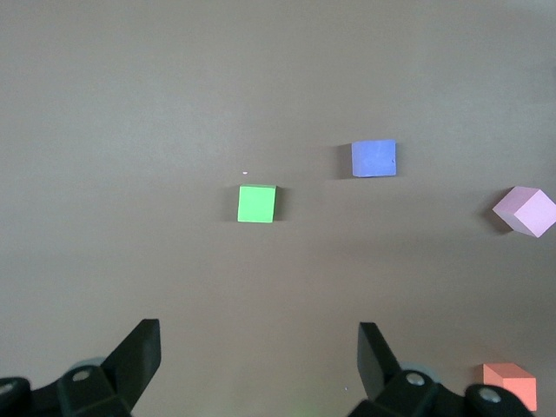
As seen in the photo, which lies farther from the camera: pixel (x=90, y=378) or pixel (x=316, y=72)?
pixel (x=316, y=72)
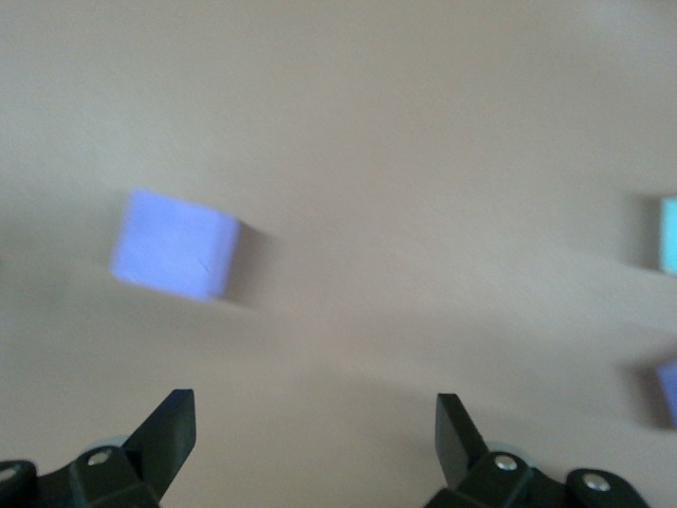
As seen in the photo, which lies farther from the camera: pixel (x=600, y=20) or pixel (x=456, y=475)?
pixel (x=600, y=20)
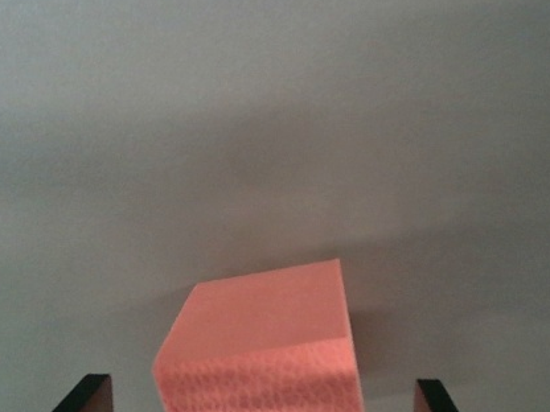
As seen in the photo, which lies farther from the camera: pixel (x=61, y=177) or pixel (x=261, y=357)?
pixel (x=61, y=177)
